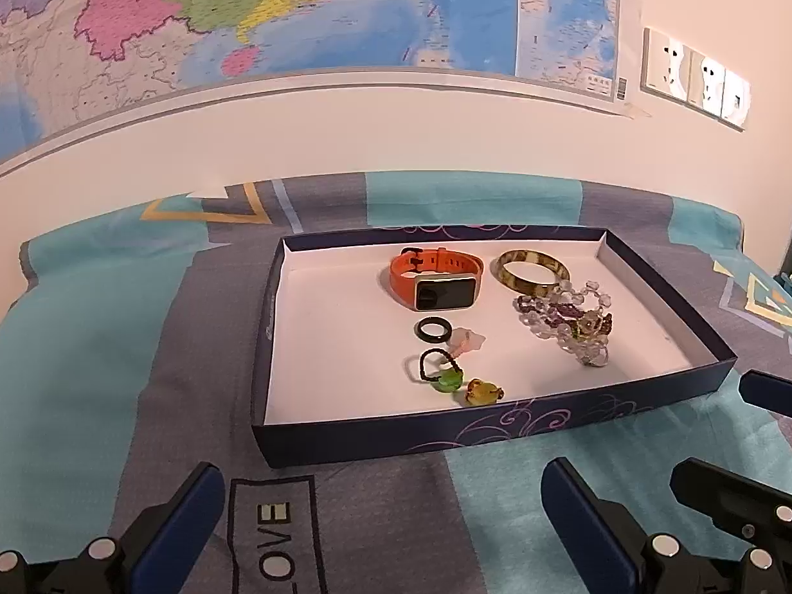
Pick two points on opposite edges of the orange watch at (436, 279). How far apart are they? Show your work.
Physical size ≈ 6.2 cm
Opposite edges: (389, 279), (480, 279)
Apparent size = 480 − 389 = 91 px
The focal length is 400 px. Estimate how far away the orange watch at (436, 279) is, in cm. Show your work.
Depth = focal length × physical size ÷ apparent size = 400 × 6.2 ÷ 91 = 27.3 cm
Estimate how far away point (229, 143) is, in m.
0.341
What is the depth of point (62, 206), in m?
0.334
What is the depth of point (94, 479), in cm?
16.3
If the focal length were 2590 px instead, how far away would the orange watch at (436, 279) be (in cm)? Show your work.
Depth = focal length × physical size ÷ apparent size = 2590 × 6.2 ÷ 91 = 176.5 cm
